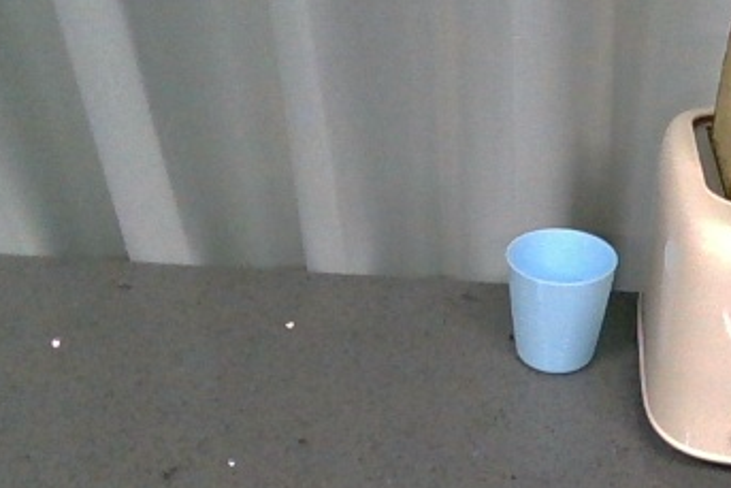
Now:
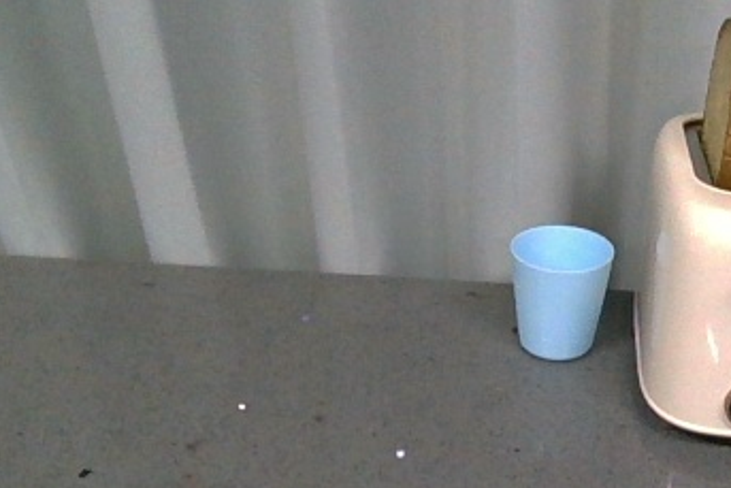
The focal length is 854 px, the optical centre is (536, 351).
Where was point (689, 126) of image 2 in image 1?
[699, 123]
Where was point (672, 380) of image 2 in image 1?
[679, 403]
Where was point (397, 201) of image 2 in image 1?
[386, 197]
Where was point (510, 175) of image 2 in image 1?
[506, 172]
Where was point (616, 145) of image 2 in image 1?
[620, 139]
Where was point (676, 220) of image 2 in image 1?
[685, 234]
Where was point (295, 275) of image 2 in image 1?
[279, 275]
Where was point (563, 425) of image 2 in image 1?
[562, 447]
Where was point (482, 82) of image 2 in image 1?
[476, 72]
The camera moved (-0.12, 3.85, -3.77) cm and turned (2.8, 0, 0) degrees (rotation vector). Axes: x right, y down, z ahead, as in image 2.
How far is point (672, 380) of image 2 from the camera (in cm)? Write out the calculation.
Match in image 1: (679, 403)
Lens distortion: small
Without the rotation = (679, 403) rotated by (-2.8, 0, 0) degrees = (680, 445)
Disparity in y = 445 - 380 = 65 px
Pixels from centre = 445 - 351 = 94 px
Depth = (focal length × move down - pixels from centre × move ahead) / disparity = (854 × 3.85 - 94 × (-3.77)) / 65 = (3287.9 - (-354.38)) / 65 = 3642.28 / 65 = 56.0 cm
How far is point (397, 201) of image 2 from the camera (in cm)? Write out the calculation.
Match in image 1: (386, 197)
Lens distortion: small
Without the rotation = (386, 197) rotated by (-2.8, 0, 0) degrees = (387, 240)
Disparity in y = 240 - 201 = 39 px
Pixels from centre = 240 - 351 = -111 px
Depth = (focal length × move down - pixels from centre × move ahead) / disparity = (854 × 3.85 - (-111) × (-3.77)) / 39 = (3287.9 - 418.47) / 39 = 2869.43 / 39 = 73.6 cm
